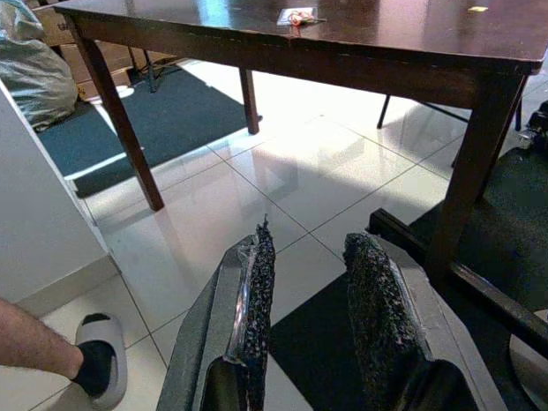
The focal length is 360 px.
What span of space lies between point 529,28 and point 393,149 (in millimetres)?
880

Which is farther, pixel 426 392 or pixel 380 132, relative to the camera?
pixel 380 132

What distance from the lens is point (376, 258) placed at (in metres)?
0.085

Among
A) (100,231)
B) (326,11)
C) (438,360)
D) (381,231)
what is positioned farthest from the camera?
(100,231)

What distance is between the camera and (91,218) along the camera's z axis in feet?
4.065

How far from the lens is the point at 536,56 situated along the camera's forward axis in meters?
0.387

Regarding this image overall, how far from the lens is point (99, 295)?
1.008m

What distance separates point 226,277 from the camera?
0.083 meters

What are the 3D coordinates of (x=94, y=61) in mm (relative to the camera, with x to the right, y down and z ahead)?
(-462, -373, 918)

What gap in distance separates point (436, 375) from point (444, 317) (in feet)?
0.038

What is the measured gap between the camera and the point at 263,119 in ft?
5.183

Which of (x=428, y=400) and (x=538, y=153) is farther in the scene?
(x=538, y=153)

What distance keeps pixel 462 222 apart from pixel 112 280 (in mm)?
929

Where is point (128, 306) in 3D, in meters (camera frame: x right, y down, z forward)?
(-0.396, 0.276, 0.974)

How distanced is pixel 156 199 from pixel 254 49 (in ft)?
2.480

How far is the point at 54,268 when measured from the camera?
94.2 centimetres

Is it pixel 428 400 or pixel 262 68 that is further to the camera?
pixel 262 68

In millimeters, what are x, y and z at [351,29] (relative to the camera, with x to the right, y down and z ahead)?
(115, -259, 518)

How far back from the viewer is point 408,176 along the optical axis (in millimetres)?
1205

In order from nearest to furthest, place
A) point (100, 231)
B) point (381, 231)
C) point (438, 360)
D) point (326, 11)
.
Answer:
point (438, 360) → point (326, 11) → point (381, 231) → point (100, 231)

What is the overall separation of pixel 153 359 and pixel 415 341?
92.0cm

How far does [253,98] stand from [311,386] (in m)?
1.067

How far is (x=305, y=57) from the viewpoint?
54.2 cm
